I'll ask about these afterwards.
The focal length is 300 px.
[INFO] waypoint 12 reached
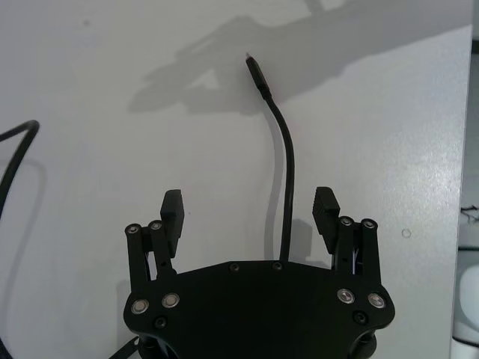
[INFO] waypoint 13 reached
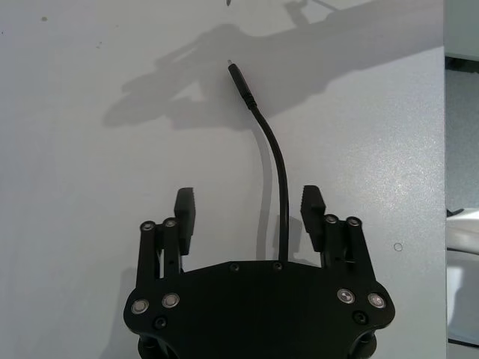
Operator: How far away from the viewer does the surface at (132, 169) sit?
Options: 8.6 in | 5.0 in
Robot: 8.6 in
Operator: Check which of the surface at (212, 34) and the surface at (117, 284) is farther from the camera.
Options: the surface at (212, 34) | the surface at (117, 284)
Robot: the surface at (212, 34)
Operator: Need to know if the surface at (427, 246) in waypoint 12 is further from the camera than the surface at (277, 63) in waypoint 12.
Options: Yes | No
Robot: No
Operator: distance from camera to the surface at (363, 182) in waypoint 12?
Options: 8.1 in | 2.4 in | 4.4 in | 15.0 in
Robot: 8.1 in
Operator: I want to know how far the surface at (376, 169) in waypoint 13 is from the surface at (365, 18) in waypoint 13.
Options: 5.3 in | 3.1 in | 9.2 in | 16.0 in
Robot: 5.3 in
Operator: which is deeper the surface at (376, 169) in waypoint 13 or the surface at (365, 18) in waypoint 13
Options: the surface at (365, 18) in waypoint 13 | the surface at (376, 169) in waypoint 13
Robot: the surface at (365, 18) in waypoint 13
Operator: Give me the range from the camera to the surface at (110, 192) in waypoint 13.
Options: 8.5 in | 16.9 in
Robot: 8.5 in
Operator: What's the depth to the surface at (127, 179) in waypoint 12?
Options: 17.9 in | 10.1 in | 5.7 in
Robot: 10.1 in
